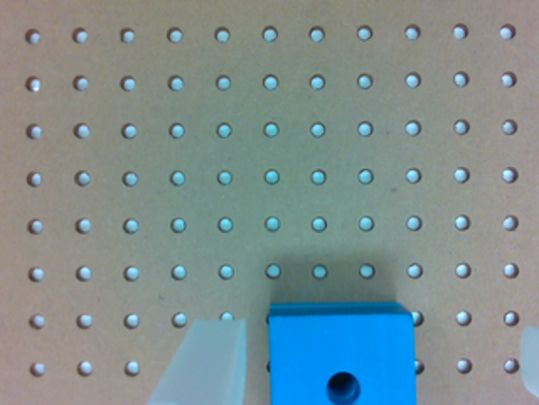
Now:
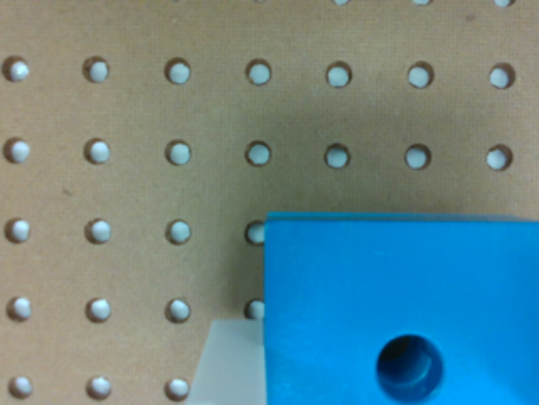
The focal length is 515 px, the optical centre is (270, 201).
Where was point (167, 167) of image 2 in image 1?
[219, 281]
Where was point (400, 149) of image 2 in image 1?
[356, 266]
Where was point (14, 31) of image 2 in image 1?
[130, 204]
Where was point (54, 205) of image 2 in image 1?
[154, 305]
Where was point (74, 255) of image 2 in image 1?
[166, 335]
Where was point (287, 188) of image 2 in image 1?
[290, 291]
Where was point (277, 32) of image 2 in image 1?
[282, 201]
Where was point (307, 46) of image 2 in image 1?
[300, 208]
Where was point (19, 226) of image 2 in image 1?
[132, 318]
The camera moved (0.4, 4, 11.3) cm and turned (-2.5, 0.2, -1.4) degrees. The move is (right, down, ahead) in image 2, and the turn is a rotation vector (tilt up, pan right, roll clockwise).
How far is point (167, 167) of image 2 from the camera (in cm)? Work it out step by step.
In image 1: (219, 281)
Lens distortion: small
Without the rotation = (219, 281) rotated by (2.5, -0.2, 1.4) degrees = (216, 257)
Shift in y = 257 − 167 = 90 px
Pixels from centre = 257 − 201 = 56 px
Depth = (focal length × move down − pixels from centre × move ahead) / shift = (515 × 4 − 56 × 11.3) / 90 = (2060 − 632.8) / 90 = 1427.2 / 90 = 15.9 cm
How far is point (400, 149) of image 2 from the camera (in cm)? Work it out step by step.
In image 1: (356, 266)
Lens distortion: small
Without the rotation = (356, 266) rotated by (2.5, -0.2, 1.4) degrees = (352, 245)
Shift in y = 245 − 149 = 96 px
Pixels from centre = 245 − 201 = 44 px
Depth = (focal length × move down − pixels from centre × move ahead) / shift = (515 × 4 − 44 × 11.3) / 96 = (2060 − 497.2) / 96 = 1562.8 / 96 = 16.3 cm
